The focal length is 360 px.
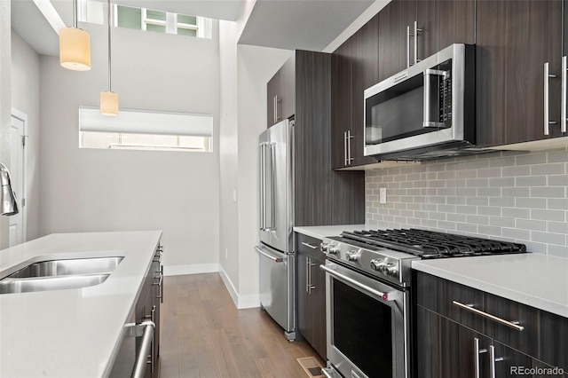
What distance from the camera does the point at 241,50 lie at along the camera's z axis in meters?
3.88

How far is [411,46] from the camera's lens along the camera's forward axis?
199 cm

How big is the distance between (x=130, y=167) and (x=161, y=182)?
1.63 ft

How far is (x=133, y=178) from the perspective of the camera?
5.29 meters

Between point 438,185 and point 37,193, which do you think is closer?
point 438,185

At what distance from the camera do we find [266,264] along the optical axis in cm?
349

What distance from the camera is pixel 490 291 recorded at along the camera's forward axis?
1134 millimetres

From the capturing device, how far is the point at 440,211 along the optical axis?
227 cm

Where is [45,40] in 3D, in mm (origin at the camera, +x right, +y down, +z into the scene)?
(-2941, -1834, 4438)

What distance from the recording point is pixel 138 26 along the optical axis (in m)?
5.41

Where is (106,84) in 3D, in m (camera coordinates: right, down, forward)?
(-2.54, -1.49, 5.15)

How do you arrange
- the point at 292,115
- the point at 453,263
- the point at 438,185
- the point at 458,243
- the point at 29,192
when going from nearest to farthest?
the point at 453,263, the point at 458,243, the point at 438,185, the point at 292,115, the point at 29,192

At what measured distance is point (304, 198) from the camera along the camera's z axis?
304 centimetres

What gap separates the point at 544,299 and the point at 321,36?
314 cm

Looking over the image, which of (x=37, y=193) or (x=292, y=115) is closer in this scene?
(x=292, y=115)

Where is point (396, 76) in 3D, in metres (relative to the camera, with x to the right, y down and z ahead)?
(0.63, -0.63, 2.01)

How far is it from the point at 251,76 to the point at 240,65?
0.54 ft

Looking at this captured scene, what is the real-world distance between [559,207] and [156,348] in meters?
2.43

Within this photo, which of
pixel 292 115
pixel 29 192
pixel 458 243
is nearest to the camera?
pixel 458 243

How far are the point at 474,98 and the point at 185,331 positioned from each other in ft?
9.51

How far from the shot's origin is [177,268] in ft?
17.9

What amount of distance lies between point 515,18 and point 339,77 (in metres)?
1.58
